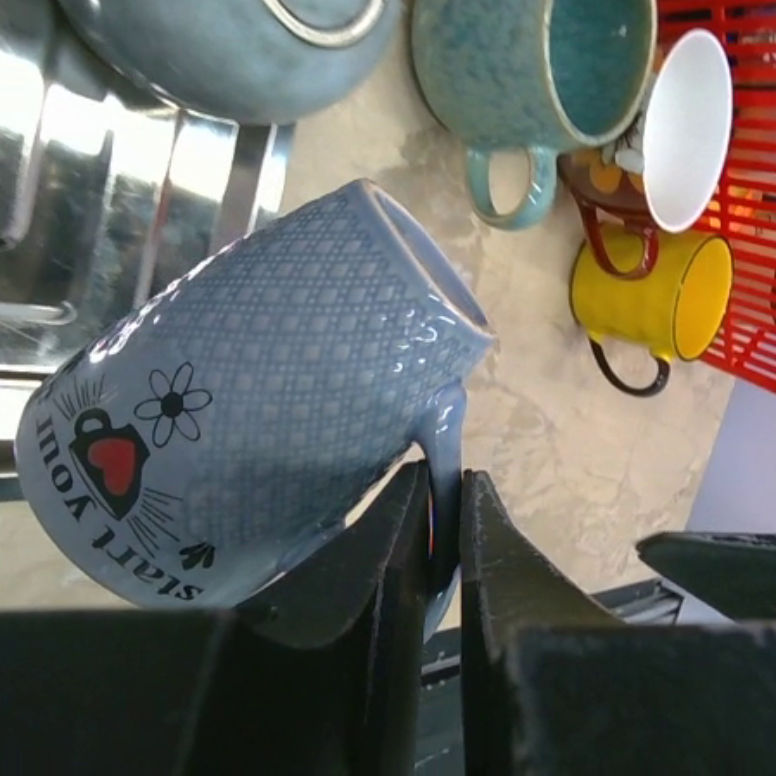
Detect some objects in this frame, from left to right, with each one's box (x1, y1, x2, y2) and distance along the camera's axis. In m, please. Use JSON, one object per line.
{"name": "brown mug", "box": [558, 149, 658, 280], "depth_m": 0.392}
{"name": "yellow mug", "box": [570, 226, 733, 396], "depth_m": 0.432}
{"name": "white cup", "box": [614, 29, 733, 233], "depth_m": 0.433}

